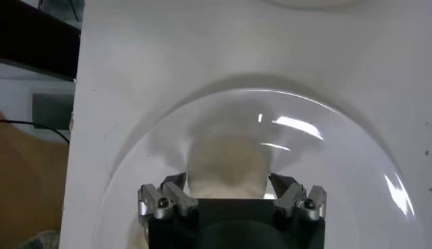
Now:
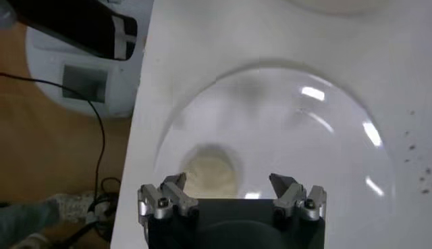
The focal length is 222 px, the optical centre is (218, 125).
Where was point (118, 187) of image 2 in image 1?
hidden
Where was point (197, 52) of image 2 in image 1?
[143, 76]
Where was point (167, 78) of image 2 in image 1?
[108, 114]
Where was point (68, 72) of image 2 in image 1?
[38, 100]
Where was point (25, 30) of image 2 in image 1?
out of view
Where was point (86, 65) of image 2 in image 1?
[56, 91]
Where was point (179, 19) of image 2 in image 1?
[117, 36]
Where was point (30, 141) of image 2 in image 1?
[9, 176]
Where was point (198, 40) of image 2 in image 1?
[142, 62]
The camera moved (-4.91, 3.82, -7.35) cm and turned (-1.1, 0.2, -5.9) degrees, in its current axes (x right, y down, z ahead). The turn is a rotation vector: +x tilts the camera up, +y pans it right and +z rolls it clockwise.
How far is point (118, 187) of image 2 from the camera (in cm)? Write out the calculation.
In image 1: hidden, so can't triangulate
Depth by eye ≈ 101.5 cm
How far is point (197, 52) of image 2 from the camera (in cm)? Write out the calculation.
In image 1: (143, 76)
Lens distortion: small
Without the rotation = (143, 76) rotated by (1.1, -0.2, 5.9) degrees = (147, 64)
Parallax in x = 147 − 197 = -50 px
Pixels from centre = 147 − 218 = -71 px
Depth = (focal length × move right − pixels from centre × move ahead) ÷ parallax = (222 × (-4.91) − (-71) × (-7.35)) ÷ (-50) = (-1090.02 − 521.85) ÷ (-50) = -1611.87 ÷ (-50) = 32.2 cm
